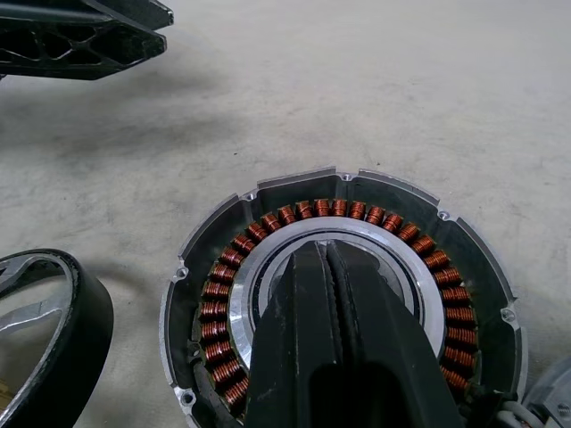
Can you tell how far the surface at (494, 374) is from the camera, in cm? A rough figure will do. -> 9
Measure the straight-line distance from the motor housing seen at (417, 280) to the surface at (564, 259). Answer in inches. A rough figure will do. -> 3
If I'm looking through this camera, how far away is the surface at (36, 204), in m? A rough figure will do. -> 0.16
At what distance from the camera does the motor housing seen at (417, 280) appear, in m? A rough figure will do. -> 0.10
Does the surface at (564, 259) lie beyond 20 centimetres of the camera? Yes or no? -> no
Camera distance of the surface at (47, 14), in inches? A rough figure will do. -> 4
